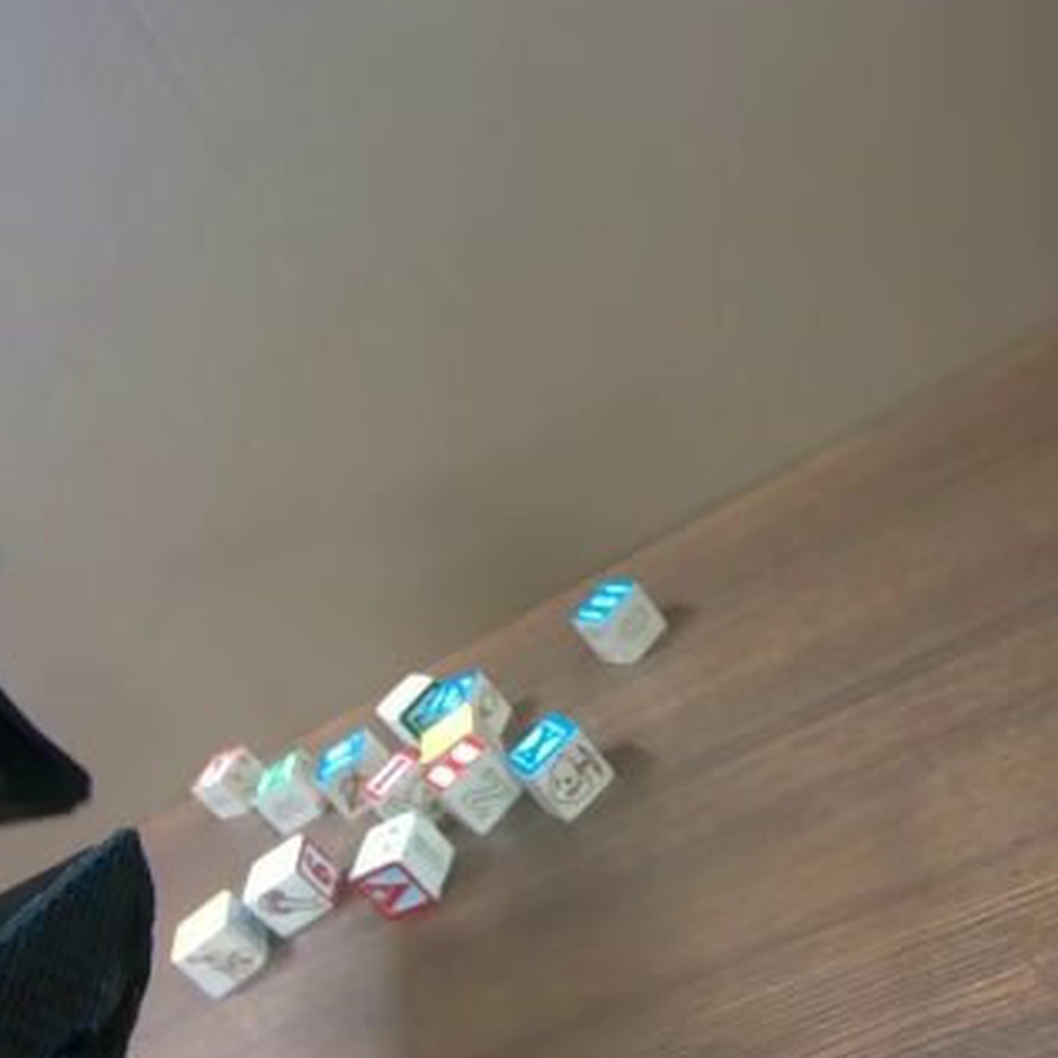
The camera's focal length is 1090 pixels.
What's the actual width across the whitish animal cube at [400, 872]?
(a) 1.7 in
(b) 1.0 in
(a) 1.7 in
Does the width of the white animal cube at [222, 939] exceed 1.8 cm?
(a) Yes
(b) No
(a) Yes
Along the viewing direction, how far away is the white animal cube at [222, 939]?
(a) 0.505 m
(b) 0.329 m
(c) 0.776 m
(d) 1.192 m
(a) 0.505 m
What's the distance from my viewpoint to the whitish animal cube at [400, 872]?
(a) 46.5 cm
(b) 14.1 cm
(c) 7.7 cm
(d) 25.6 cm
(a) 46.5 cm
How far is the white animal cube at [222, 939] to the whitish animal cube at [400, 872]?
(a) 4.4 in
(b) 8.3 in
(a) 4.4 in
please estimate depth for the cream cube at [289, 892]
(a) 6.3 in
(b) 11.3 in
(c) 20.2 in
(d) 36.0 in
(c) 20.2 in
